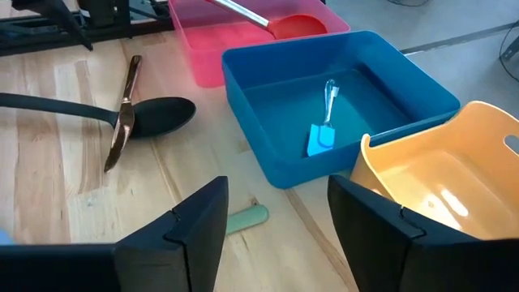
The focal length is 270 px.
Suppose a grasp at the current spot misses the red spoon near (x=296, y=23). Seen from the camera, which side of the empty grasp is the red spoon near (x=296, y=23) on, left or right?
right
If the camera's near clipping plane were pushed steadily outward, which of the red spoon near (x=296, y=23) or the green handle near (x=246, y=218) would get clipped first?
the green handle
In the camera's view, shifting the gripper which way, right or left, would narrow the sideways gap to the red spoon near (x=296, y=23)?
right
